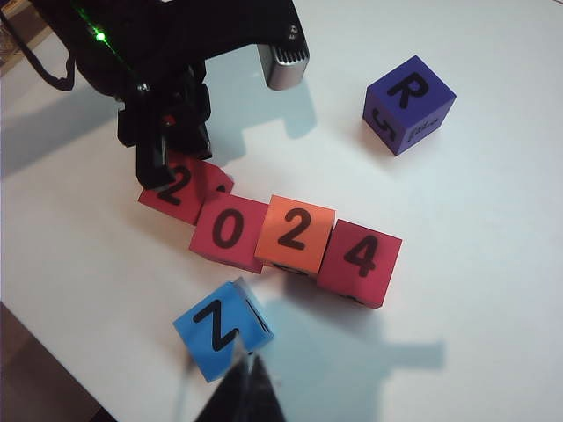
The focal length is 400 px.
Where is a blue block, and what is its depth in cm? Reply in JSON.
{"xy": [227, 314], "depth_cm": 28.9}
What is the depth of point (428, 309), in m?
0.324
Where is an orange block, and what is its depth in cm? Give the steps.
Position in the image: (296, 229)
Endpoints: (285, 269), (304, 202)
Apparent span = sqrt((304 - 285)^2 + (269 - 202)^2) = 70 px
True span ≈ 5.3 cm
Depth = focal length * true span / apparent span = 400 * 5.3 / 70 = 30.3 cm
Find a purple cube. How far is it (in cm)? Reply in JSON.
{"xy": [409, 101], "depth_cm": 32.3}
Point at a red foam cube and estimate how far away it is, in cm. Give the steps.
Position in the image: (361, 257)
Endpoints: (348, 296), (369, 229)
Apparent span = sqrt((369 - 348)^2 + (296 - 229)^2) = 70 px
True span ≈ 5.2 cm
Depth = focal length * true span / apparent span = 400 * 5.2 / 70 = 29.7 cm
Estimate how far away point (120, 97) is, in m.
0.239
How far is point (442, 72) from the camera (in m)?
0.385
